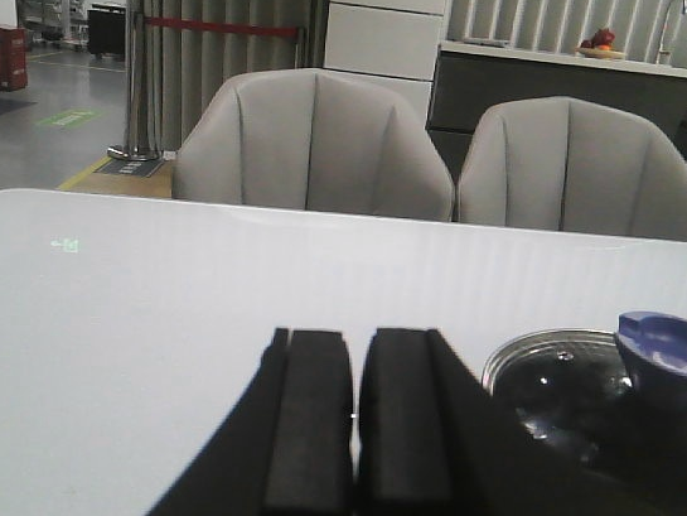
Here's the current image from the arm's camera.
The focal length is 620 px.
Query: Depth reading at the point at (448, 390)? I need it in millimeters.
Result: Roughly 92 mm
Query: Depth reading at the point at (231, 289)? I need it in millimeters.
Result: Roughly 621 mm
Query: Depth reading at the point at (342, 318)? I need it in millimeters.
Result: Roughly 586 mm
Query: Depth reading at the point at (497, 457)? I need it in millimeters.
Result: Roughly 76 mm
Query: Depth reading at the point at (61, 500)? I need it in millimeters.
Result: Roughly 351 mm
